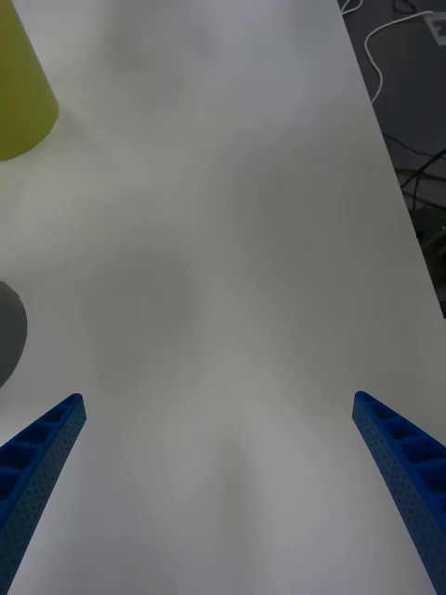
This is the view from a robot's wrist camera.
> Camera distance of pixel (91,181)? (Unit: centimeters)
Estimated at 46.7 cm.
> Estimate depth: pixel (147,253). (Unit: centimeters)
Somewhere near 41.8 cm.
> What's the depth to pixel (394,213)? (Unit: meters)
Close to 0.412 m.
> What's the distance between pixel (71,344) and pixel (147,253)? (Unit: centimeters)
Straight line: 12.9 cm.
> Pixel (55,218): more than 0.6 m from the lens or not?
No
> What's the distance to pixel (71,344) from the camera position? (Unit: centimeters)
The camera is 38.2 cm from pixel (71,344).
